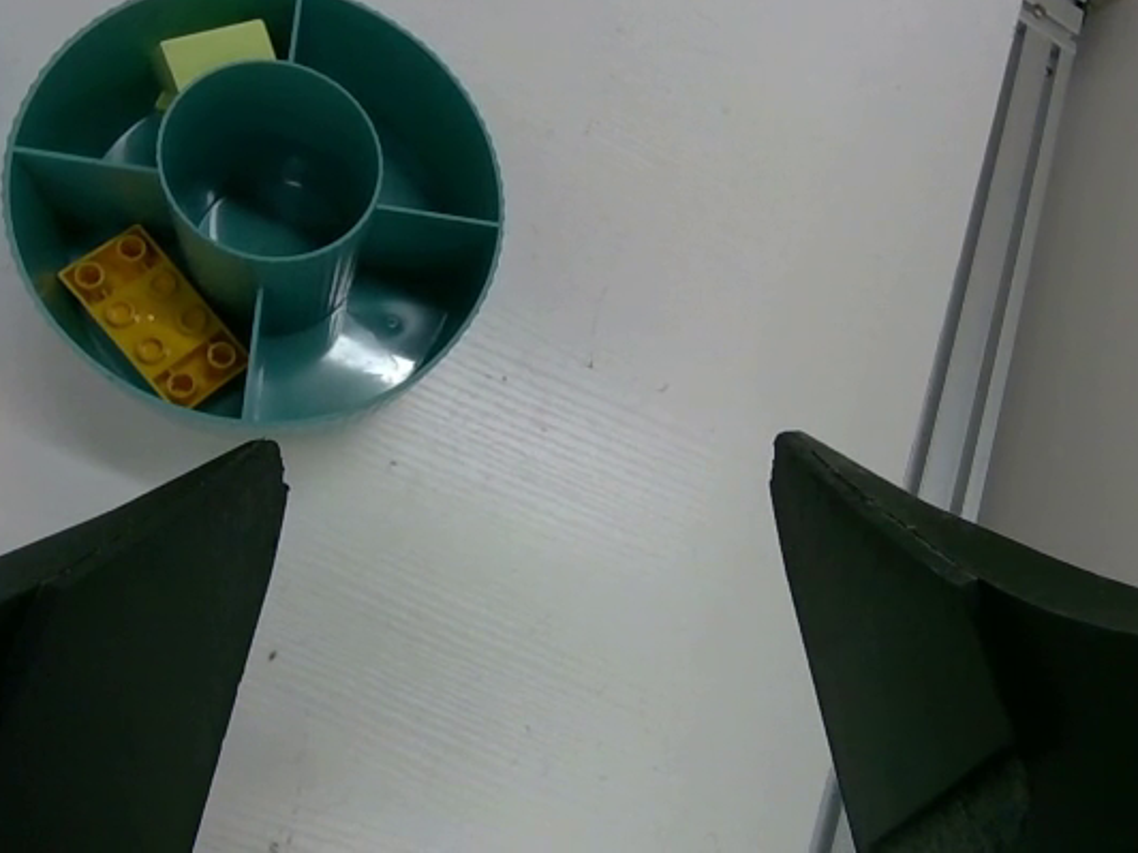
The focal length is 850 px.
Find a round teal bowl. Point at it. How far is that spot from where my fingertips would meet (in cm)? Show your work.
Where the fingertips would meet: at (526, 455), depth ≈ 14.9 cm
Round teal bowl: at (317, 180), depth ≈ 31.2 cm
Ahead = object depth − fingertip depth = 31.2 − 14.9 = 16.3 cm
Right of the fingertips ≈ -8.3 cm
Down from the fingertips ≈ -8.0 cm
Total distance = √(ahead² + right² + down²) = √(16.3² + (-8.3)² + (-8.0)²) = 20.0 cm
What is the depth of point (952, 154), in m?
0.488
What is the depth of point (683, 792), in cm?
36.1
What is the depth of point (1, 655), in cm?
7.4
